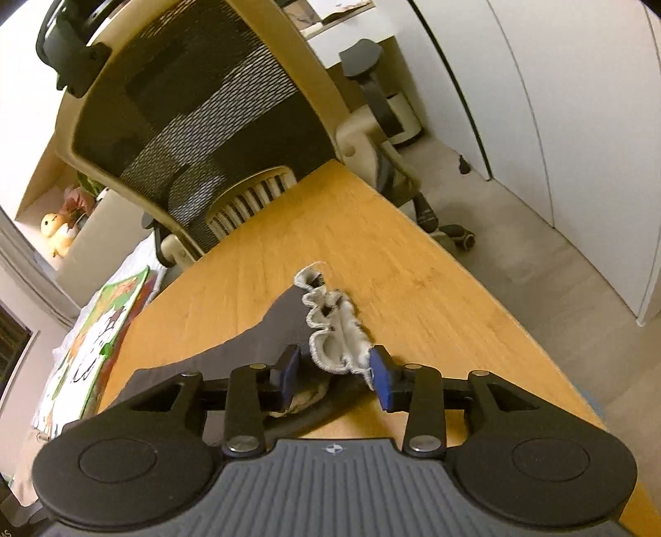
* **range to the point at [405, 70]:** 1082 mm
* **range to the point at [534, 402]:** 66 mm
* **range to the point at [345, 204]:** 311 mm
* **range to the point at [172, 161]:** 445 mm
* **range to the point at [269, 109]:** 395 mm
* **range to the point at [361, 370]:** 146 mm
